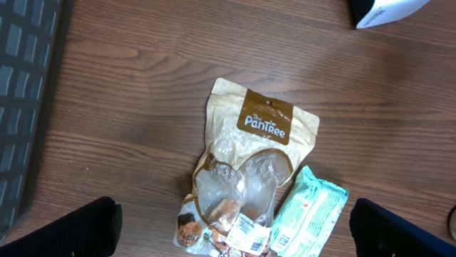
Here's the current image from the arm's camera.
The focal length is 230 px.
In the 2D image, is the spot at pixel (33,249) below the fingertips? yes
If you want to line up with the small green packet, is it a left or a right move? right
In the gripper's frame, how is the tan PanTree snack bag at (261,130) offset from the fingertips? 0.041 metres right, 0.056 metres down and 0.185 metres forward
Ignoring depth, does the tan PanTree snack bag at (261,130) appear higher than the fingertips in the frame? yes
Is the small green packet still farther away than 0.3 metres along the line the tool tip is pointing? no
